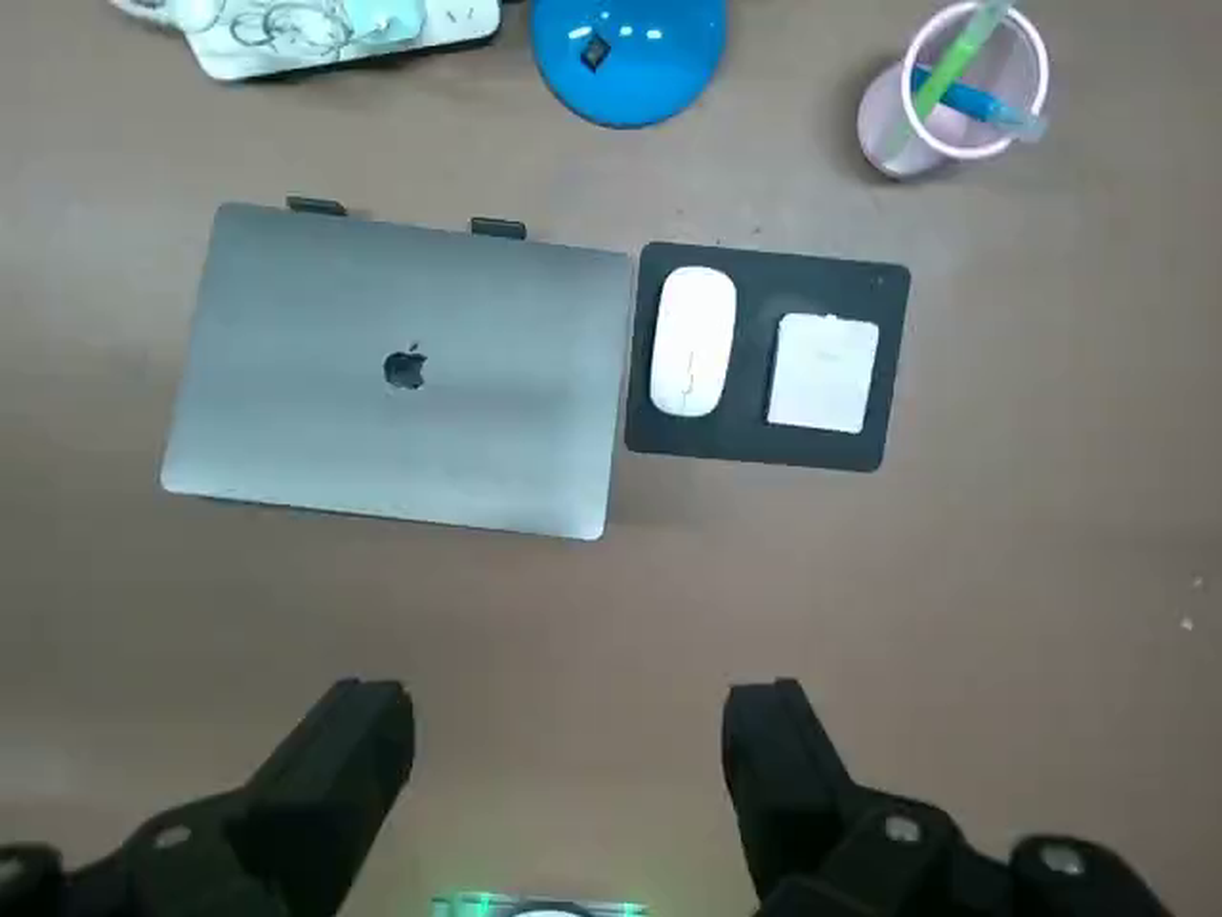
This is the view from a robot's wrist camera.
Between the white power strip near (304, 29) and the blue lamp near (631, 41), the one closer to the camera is the white power strip.
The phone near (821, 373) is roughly 7.7 cm across.
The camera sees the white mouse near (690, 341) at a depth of 55.2 cm.
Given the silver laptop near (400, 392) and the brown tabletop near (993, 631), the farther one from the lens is the brown tabletop.
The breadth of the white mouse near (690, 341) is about 5.9 cm.
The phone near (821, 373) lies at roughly 57.9 cm from the camera.
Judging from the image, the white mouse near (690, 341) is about 11.0 cm long.
